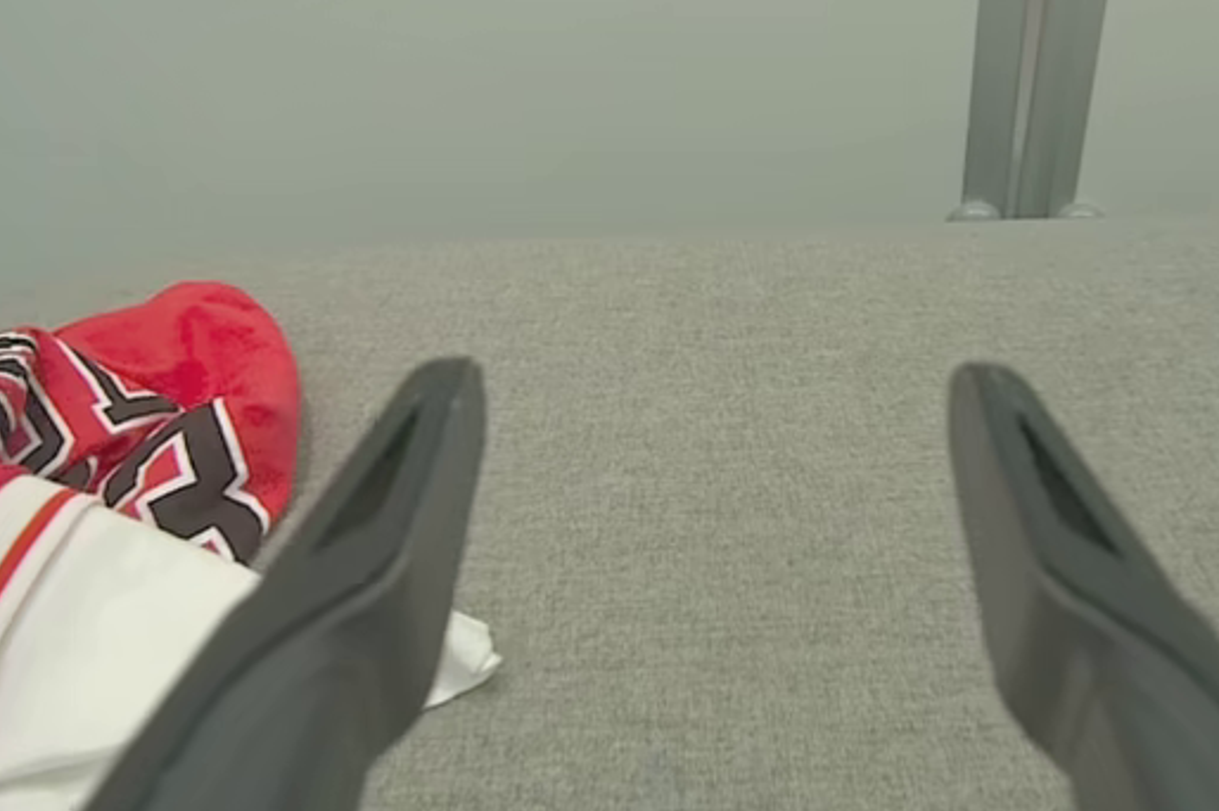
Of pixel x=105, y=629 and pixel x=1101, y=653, pixel x=1101, y=653 is higher.
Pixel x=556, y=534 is 0.0 centimetres above the table.
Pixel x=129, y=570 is 1.7 centimetres above the table.
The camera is 20.9 centimetres above the table.
